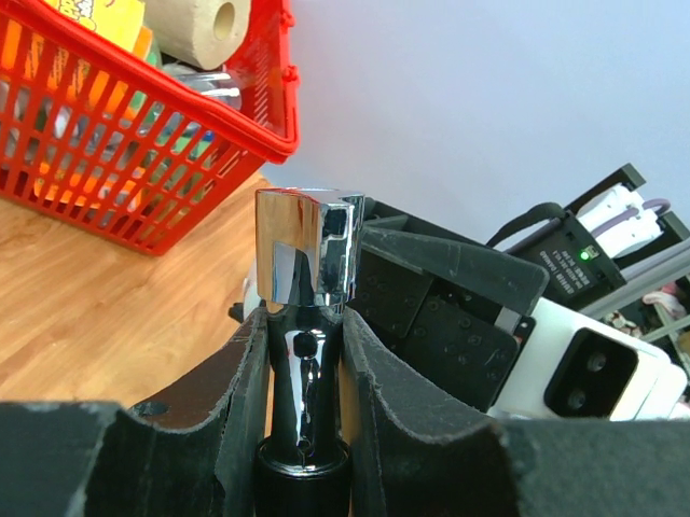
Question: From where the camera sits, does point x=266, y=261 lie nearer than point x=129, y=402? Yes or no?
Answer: yes

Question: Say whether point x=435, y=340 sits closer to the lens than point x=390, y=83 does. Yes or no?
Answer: yes

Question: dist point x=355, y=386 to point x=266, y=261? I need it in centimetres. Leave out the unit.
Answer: 4

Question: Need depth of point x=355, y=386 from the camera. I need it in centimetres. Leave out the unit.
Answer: 10

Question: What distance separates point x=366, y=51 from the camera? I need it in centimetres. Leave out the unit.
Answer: 72

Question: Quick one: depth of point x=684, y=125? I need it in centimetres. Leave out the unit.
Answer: 67

